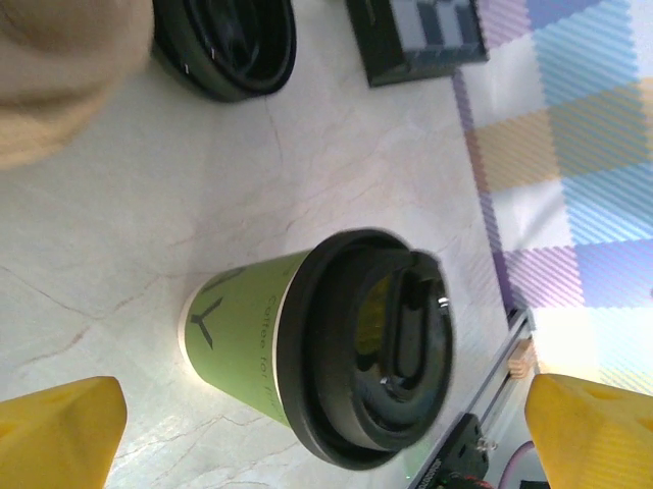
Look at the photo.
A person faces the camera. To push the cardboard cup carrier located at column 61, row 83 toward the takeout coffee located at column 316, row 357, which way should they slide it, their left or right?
left
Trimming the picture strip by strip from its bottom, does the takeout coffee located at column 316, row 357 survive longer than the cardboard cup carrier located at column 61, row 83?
no
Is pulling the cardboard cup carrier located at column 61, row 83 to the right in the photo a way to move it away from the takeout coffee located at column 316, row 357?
no
